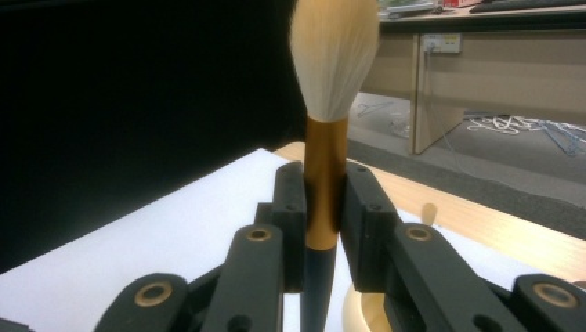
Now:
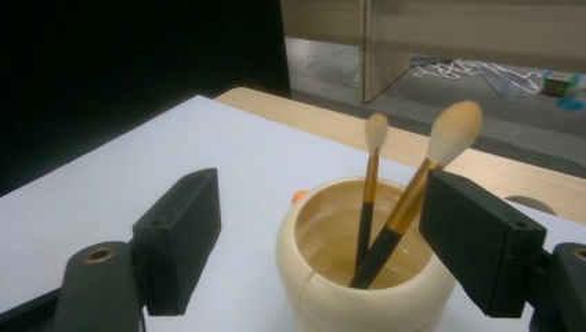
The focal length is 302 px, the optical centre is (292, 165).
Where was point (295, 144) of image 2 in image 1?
hidden
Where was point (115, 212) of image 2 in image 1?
[187, 254]
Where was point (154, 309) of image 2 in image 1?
on the gripper
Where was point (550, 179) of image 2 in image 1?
out of view
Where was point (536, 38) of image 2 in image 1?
out of view
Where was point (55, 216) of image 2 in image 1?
[138, 252]
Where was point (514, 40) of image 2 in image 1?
[583, 100]
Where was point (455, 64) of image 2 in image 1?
[513, 119]
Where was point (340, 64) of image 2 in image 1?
[390, 114]
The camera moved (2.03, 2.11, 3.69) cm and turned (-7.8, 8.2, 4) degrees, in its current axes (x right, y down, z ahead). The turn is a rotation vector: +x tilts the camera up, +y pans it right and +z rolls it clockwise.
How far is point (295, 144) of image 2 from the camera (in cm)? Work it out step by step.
Same point in image 1: hidden, so can't triangulate
Depth ≈ 42.1 cm
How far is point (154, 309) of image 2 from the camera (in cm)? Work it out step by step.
Same point in image 1: it moves with the camera, so can't triangulate
Depth ≈ 7.1 cm
